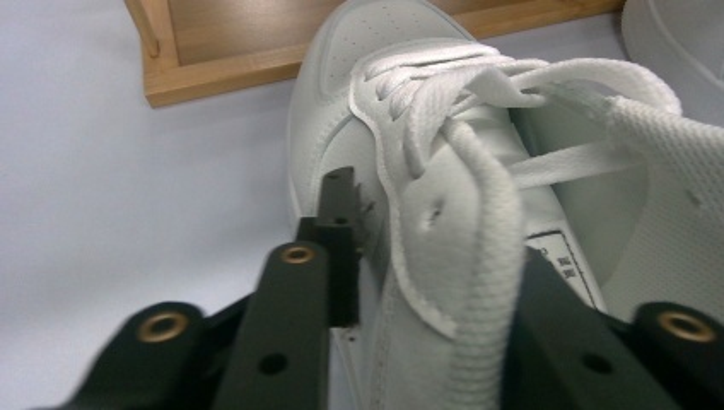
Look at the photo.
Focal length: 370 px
Order the surface at (695, 137) and the surface at (46, 392) by distance to the camera: which is closest?
[A] the surface at (695, 137)
[B] the surface at (46, 392)
A

Of the surface at (496, 308) and the surface at (156, 265), which one is farther from the camera?
[A] the surface at (156, 265)
[B] the surface at (496, 308)
A

Please report the distance between the lens and the surface at (28, 187).
[A] 9.7 inches
[B] 6.8 inches
B

What is the depth value of the surface at (615, 392)?
[A] 3.9 inches
[B] 0.8 inches
[C] 1.8 inches
[D] 8.4 inches
C

What's the distance from my viewpoint to the surface at (233, 234)?
[A] 4.2 inches
[B] 6.5 inches
B

What's the distance between the surface at (46, 392) and the surface at (233, 234)?
[A] 6.2 inches
[B] 3.2 inches
B

